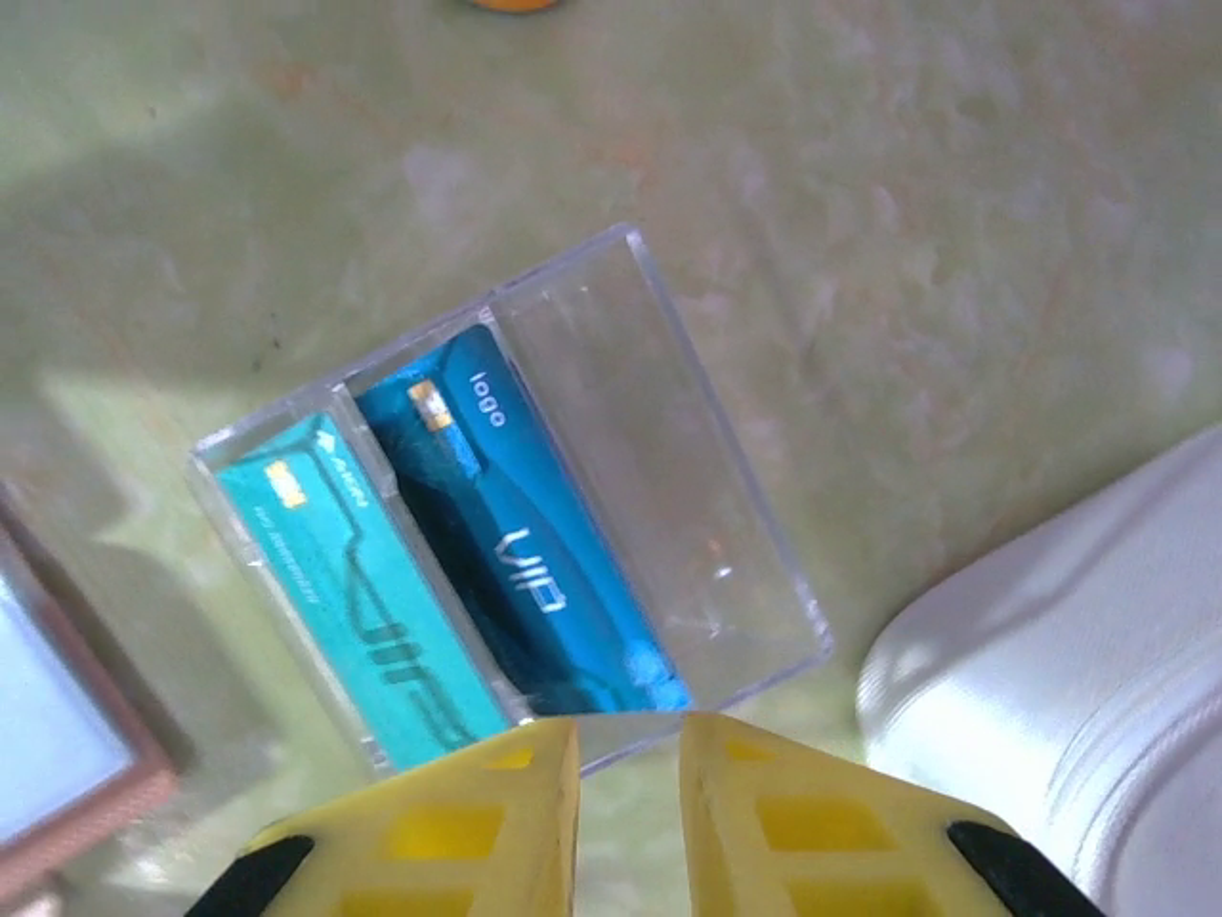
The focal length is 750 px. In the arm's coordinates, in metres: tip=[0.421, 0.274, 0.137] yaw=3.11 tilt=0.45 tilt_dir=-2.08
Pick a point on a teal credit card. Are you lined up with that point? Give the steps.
Teal credit card: at (302, 497)
Going straight down, the gripper lands at: (554, 612)
Gap right in the picture ≈ -0.056 m
Gap up in the picture ≈ 0.027 m
Picture right, in the arm's axes = (cos(yaw), sin(yaw)) = (cos(3.11), sin(3.11)) = (-1.000, 0.032)
Picture up, in the arm's axes = (-sin(yaw), cos(yaw)) = (-0.032, -1.000)
Move = gap right · picture right + gap up · picture up = -0.056 · (-1.000, 0.032) + 0.027 · (-0.032, -1.000) = (0.055, -0.029) m
Target = tip + move = (0.421, 0.274) + (0.055, -0.029) = (0.476, 0.245) m
Distance to move = √(0.055² + (-0.029)²) = 0.062 m
Lined up (within 0.02 m)? 0.062 ≥ 0.02, so no
